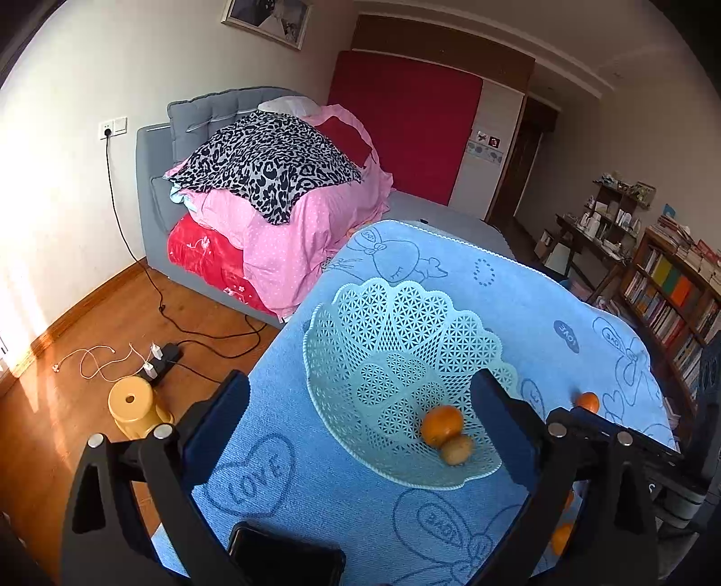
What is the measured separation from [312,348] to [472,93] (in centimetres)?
358.2

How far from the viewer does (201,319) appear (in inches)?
48.05

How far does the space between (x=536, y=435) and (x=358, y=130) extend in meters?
2.336

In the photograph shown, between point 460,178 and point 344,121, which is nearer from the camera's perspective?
point 344,121

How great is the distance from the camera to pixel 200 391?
921mm

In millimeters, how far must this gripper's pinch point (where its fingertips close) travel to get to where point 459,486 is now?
122

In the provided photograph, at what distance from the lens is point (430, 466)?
18.8cm

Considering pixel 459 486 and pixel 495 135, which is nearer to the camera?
pixel 459 486

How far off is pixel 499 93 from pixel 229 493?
3.953 m

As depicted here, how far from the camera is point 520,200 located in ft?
15.003

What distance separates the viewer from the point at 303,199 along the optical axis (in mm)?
998

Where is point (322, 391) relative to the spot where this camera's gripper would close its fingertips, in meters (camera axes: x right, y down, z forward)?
(-0.028, 0.042, 0.081)

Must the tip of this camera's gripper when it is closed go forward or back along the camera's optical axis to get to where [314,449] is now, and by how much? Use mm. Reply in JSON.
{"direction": "forward", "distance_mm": 67}

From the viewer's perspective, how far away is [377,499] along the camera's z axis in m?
0.174

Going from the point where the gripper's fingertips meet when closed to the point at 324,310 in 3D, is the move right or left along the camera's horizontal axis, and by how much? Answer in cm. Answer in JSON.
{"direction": "left", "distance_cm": 3.0}

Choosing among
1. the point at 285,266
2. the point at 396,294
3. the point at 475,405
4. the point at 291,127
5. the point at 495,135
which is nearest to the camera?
the point at 475,405

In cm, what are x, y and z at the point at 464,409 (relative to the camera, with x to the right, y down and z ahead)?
(11.3, 12.0, 26.0)

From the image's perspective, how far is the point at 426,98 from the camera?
2640 mm

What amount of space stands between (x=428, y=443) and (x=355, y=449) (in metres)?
0.082

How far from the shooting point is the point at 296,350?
27.9 centimetres

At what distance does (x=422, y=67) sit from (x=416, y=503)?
12.347ft

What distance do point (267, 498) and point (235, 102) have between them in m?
1.955

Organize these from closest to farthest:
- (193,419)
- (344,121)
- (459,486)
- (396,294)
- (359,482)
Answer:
(193,419) < (459,486) < (359,482) < (396,294) < (344,121)

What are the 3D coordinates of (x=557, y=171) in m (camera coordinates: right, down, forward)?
(3.198, -1.983, 3.250)

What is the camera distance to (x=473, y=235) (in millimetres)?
1972

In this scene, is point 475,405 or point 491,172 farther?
point 491,172

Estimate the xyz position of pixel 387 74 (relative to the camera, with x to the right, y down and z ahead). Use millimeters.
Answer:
(363, -2705, 2591)
